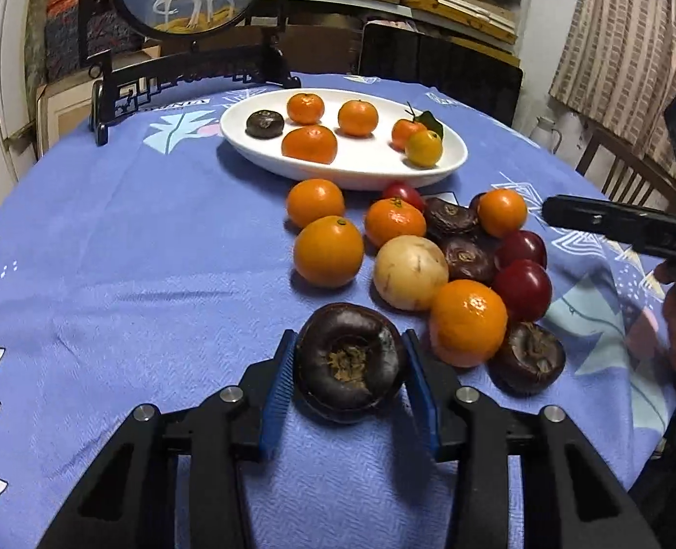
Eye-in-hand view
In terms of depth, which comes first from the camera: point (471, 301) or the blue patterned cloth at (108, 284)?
Point (471, 301) is the nearer one.
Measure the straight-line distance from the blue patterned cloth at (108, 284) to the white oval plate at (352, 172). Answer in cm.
Roughly 17.4 centimeters.
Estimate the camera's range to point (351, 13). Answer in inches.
Somewhere near 39.1 inches.
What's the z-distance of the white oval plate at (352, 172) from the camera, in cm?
Approximately 19.5 centimeters.
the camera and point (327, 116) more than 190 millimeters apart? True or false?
true
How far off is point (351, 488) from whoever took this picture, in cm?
About 9.1 centimeters.
